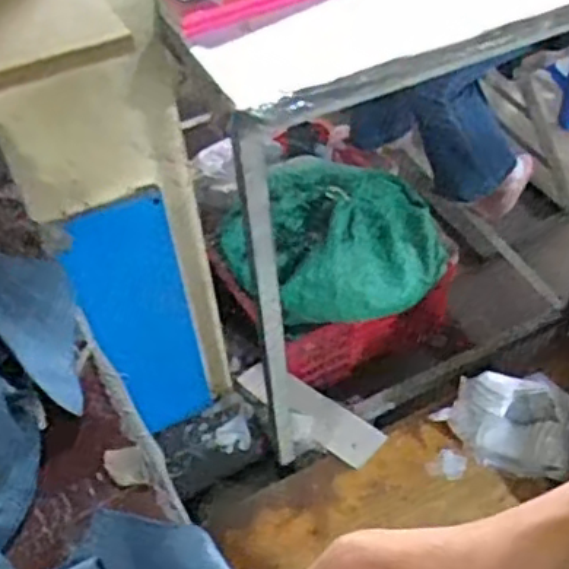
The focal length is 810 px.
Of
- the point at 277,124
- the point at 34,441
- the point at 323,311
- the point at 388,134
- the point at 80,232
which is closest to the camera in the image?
the point at 34,441

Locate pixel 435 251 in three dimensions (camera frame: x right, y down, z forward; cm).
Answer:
(32.2, -6.9, 172.9)

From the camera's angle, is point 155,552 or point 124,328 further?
point 124,328

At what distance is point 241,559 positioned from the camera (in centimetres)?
138.4

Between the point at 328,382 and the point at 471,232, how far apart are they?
51.9 cm

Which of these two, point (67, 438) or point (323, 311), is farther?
point (323, 311)

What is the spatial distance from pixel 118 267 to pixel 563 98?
4.558ft

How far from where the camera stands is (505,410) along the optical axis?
1.386 meters

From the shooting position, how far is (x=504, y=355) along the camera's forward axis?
5.564 ft

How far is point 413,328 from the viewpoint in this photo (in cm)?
169.1

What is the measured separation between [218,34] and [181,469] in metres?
0.801

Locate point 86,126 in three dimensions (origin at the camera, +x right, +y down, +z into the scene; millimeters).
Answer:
(-251, -199, 1132)

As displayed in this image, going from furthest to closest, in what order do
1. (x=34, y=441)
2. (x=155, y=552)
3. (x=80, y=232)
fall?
1. (x=80, y=232)
2. (x=34, y=441)
3. (x=155, y=552)

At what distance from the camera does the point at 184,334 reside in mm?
1506

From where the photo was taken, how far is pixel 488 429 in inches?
55.18

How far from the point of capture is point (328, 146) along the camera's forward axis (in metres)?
2.045

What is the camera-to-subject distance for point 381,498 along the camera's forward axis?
1.460 m

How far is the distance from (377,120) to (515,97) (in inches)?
12.56

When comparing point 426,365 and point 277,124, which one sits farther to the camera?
point 426,365

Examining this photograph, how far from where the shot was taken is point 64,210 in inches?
47.26

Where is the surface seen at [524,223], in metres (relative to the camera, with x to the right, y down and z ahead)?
(0.603, -0.152, 2.026)

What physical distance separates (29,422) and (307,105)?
45.9cm

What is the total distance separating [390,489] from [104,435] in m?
0.735
